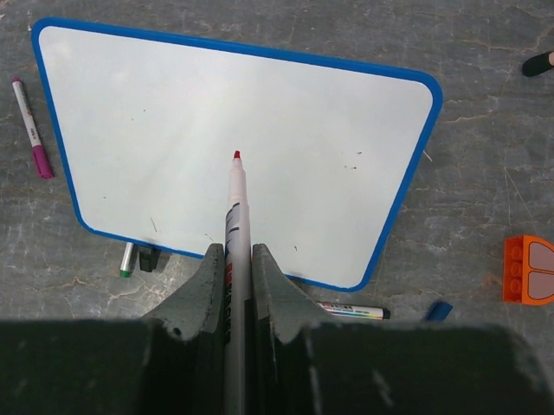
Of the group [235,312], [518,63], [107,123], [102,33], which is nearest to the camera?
[235,312]

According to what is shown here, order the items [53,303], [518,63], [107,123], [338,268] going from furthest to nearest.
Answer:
[518,63] > [53,303] > [338,268] > [107,123]

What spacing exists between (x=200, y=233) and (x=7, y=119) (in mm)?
299

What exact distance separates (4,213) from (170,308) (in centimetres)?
43.8

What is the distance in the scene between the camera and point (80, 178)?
0.34 m

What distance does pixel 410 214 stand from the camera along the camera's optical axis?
0.40 metres

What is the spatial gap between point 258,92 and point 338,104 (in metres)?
0.06

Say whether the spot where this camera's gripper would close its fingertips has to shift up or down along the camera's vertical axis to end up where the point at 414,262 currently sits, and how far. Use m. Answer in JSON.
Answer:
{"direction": "down", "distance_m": 0.038}

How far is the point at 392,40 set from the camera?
444mm

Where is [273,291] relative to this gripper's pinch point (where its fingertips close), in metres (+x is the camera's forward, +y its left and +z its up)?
(-0.054, -0.013, -0.004)

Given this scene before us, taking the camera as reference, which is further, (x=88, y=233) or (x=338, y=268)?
(x=88, y=233)

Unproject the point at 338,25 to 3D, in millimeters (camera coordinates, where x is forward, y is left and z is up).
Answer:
(449, -71, 216)

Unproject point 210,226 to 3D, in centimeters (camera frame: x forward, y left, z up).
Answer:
(35.2, 6.3, -1.8)

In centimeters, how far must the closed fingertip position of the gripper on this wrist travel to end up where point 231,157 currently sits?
17.3

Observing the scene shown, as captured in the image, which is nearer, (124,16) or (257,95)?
(257,95)

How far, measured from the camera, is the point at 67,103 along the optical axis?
11.63 inches

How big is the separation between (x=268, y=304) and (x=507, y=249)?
0.38m

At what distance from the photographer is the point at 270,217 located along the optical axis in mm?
335

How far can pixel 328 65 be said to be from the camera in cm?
25.3

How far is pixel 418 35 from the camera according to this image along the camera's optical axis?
17.50 inches

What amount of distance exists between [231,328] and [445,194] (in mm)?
361

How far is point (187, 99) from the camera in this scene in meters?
0.28

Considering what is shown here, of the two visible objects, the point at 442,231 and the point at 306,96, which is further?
the point at 442,231

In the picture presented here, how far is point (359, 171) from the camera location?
292 millimetres

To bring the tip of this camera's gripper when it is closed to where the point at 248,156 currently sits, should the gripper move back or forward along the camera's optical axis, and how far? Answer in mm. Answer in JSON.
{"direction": "forward", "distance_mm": 158}

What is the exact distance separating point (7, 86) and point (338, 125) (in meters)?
0.43

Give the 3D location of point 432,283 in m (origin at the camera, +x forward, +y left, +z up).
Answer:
(0.389, -0.155, -0.076)
